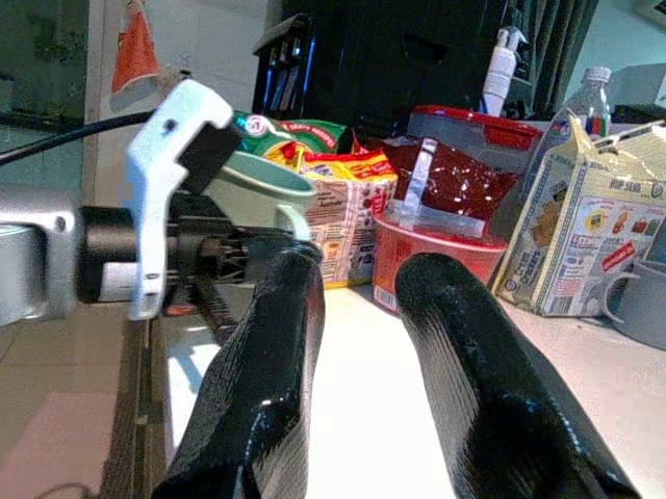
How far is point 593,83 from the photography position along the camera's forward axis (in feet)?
1.734

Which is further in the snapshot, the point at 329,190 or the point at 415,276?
the point at 329,190

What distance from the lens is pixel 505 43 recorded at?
2.172ft

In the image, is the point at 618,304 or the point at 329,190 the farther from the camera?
the point at 618,304

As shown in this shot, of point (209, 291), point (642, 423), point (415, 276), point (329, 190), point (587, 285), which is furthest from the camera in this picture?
point (587, 285)

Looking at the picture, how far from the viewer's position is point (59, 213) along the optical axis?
0.176 metres

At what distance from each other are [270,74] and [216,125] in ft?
2.057

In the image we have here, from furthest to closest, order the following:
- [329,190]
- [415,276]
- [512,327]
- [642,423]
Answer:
[329,190]
[642,423]
[415,276]
[512,327]

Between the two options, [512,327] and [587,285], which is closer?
[512,327]

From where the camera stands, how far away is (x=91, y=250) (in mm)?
182

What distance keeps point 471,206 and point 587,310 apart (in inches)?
7.51

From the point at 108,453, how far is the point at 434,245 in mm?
1084

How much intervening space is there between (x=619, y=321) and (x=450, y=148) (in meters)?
0.275

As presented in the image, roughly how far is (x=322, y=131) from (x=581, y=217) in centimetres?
30.8

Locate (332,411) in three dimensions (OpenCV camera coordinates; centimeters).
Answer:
(0.0, 9.8, 24.3)

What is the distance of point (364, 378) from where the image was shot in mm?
283

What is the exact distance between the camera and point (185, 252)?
8.08 inches

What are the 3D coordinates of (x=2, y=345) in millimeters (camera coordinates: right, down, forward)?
(-1091, 343, 1387)

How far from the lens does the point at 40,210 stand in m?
0.173

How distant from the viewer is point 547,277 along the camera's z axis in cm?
47.3

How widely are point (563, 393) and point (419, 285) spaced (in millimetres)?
34

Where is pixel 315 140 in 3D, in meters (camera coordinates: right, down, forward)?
(-0.020, -0.122, 0.505)

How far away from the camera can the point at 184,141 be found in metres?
0.175
